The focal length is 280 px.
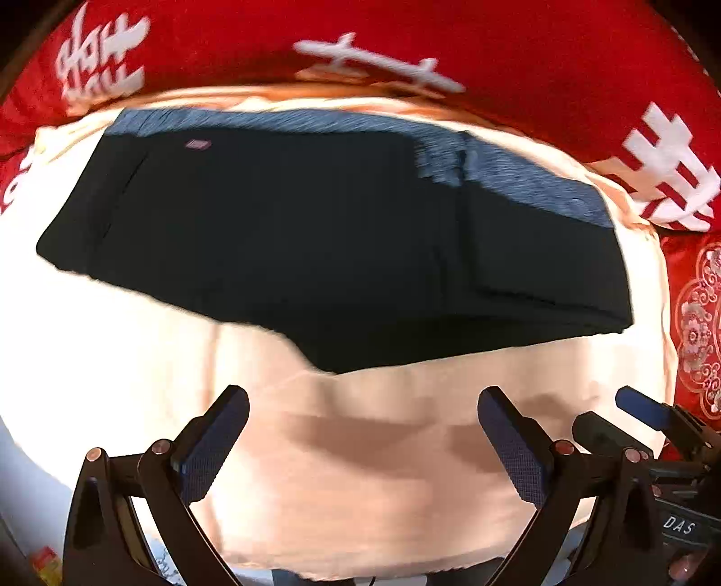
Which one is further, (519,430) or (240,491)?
(240,491)

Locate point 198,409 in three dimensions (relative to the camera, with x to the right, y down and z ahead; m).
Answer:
(-0.118, 0.074, 0.164)

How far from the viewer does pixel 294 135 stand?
0.188m

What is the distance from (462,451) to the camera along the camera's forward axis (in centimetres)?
18.0

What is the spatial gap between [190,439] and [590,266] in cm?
29.4

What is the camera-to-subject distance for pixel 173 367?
16.3 cm

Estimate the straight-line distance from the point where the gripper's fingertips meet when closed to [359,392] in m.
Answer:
0.051

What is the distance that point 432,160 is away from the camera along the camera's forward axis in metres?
0.185

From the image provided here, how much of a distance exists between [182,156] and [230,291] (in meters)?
0.130

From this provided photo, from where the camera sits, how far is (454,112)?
0.218 metres

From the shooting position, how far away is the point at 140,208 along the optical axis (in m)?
0.158

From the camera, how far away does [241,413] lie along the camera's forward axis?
0.097 m

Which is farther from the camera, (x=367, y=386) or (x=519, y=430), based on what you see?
(x=367, y=386)

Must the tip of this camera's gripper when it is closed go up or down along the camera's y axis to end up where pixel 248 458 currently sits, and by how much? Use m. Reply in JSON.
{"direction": "down", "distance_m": 0.073}

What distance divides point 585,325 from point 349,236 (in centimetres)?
22.1

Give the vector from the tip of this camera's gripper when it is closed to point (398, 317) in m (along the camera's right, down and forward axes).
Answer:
(0.023, -0.028, 0.045)

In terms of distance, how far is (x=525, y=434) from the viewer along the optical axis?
71 mm

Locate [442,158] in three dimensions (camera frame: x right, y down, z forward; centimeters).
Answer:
(6.1, -11.3, 18.4)

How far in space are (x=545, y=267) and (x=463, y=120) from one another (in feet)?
0.558

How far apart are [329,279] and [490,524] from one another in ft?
0.847

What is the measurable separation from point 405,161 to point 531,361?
0.185m

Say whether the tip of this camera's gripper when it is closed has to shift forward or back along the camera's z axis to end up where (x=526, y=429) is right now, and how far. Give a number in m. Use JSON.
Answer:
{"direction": "back", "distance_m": 0.057}

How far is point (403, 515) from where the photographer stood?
172 mm

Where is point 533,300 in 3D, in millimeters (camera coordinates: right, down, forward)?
(130, -5, 183)
